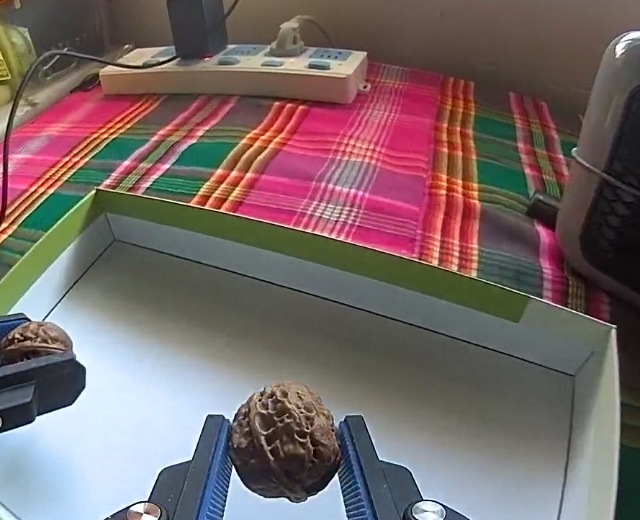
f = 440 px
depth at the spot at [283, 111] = 33.2 cm
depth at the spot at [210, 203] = 24.4 cm
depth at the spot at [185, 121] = 33.0 cm
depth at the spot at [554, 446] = 14.1 cm
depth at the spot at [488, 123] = 33.5 cm
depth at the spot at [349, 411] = 15.4 cm
